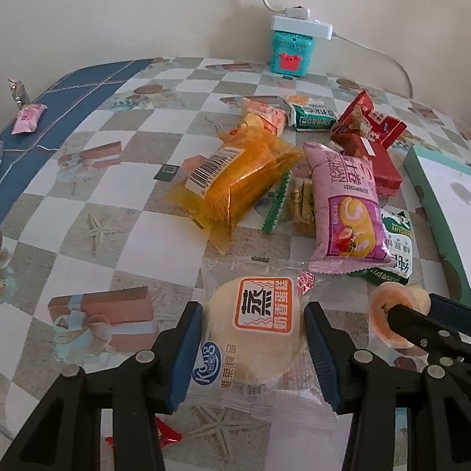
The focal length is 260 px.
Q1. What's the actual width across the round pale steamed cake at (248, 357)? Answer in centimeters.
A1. I'd estimate 4.4 centimeters.

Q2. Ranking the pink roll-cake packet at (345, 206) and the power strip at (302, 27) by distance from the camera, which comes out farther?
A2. I'd go with the power strip.

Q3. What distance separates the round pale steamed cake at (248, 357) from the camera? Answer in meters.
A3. It's 0.103 meters away.

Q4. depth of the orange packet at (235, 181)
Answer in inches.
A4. 7.4 inches from the camera.

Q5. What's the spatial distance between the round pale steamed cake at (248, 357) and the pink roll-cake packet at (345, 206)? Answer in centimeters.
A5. ~11.4 centimeters

